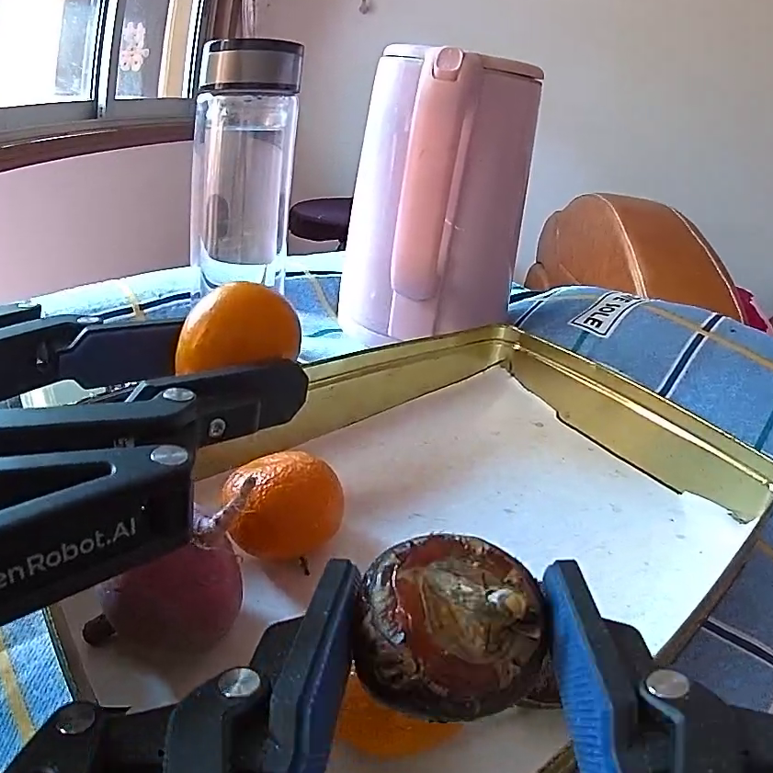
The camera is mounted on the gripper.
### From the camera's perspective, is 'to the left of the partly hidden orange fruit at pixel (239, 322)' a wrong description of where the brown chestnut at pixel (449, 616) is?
yes

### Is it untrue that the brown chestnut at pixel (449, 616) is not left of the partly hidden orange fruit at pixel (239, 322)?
no

